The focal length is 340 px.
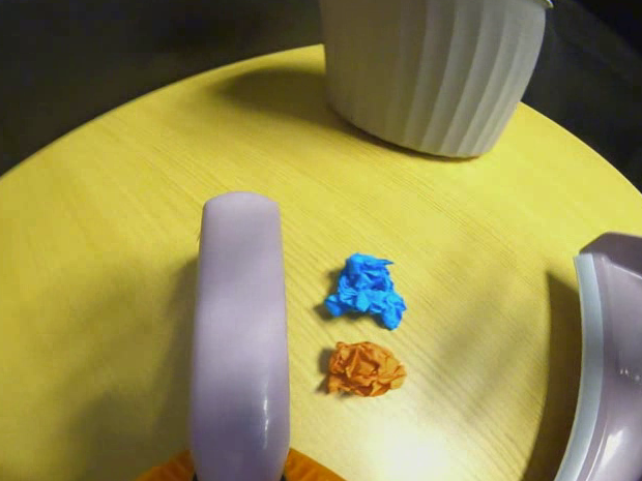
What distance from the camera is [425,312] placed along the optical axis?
0.625 ft

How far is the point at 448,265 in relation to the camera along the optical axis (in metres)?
0.214

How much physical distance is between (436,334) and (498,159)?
0.770 feet

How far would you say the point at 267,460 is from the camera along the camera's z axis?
8.5 cm

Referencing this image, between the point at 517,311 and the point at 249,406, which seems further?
the point at 517,311

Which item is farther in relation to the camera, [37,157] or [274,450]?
[37,157]

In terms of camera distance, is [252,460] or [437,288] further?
[437,288]

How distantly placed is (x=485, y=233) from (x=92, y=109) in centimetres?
38.9

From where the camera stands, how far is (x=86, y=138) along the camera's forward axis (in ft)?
0.829

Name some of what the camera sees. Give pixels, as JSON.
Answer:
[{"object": "yellow bench", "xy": [38, 334]}]

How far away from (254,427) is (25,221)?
0.812 ft

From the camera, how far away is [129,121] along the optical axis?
0.271 metres

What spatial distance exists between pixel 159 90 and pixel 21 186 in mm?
196

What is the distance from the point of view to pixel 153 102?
11.61 inches

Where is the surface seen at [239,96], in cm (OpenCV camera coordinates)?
(-7.2, -17.2, 30.7)

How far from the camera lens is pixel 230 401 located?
9.3 centimetres

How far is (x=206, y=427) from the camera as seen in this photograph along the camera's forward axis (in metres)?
0.086

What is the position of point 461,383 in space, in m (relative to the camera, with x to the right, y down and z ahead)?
(0.088, 0.088, 0.167)
